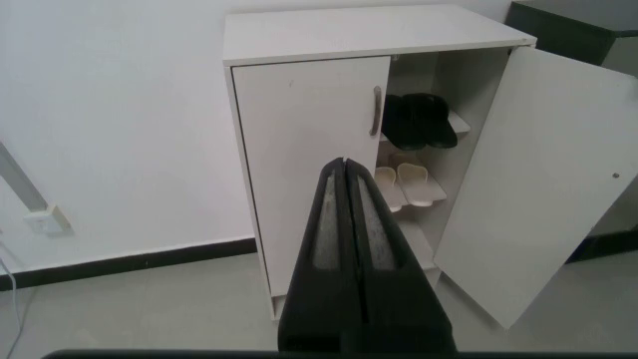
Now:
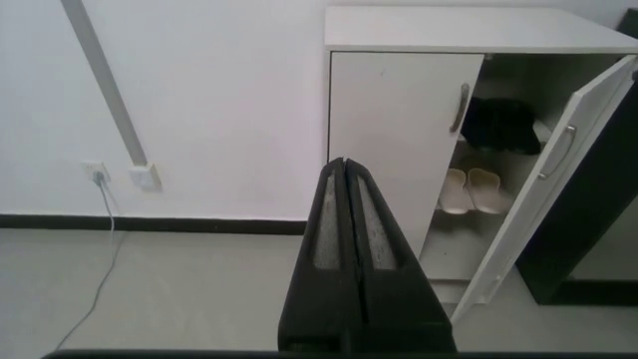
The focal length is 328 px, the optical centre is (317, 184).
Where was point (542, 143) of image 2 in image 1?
[458, 133]
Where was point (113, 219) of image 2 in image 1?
[13, 277]
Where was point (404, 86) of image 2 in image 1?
[316, 95]
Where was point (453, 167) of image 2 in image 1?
[380, 165]
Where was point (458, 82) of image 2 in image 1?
[369, 85]
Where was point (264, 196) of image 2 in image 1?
[195, 222]
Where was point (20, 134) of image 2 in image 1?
out of view
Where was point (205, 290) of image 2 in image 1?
[141, 336]
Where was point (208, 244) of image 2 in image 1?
[139, 283]
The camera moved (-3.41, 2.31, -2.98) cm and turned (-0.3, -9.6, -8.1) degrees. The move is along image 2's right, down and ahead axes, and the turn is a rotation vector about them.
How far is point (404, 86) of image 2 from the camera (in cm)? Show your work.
Same point in image 1: (316, 95)
Lens distortion: small
Corrected for the turn = (316, 95) rotated by (0.3, 9.6, 8.1) degrees = (384, 96)
Shift in x = 384 - 404 = -20 px
Pixels from centre = 384 - 317 = 67 px
Depth = (focal length * move right - pixels from centre * move ahead) / shift = (328 * (-3.41) - 67 * (-2.98)) / (-20) = (-1118.48 - (-199.66)) / (-20) = -918.82 / (-20) = 45.9 cm
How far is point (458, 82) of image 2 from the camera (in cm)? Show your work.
Same point in image 1: (369, 85)
Lens distortion: small
Corrected for the turn = (369, 85) rotated by (0.3, 9.6, 8.1) degrees = (442, 91)
Shift in x = 442 - 458 = -16 px
Pixels from centre = 442 - 317 = 125 px
Depth = (focal length * move right - pixels from centre * move ahead) / shift = (328 * (-3.41) - 125 * (-2.98)) / (-16) = (-1118.48 - (-372.5)) / (-16) = -745.98 / (-16) = 46.6 cm
